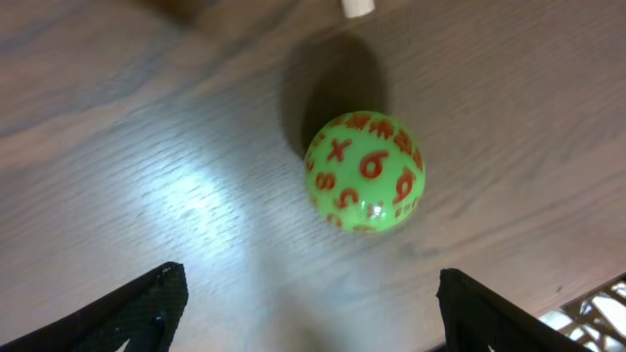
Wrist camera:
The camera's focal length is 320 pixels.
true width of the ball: 5.9 cm
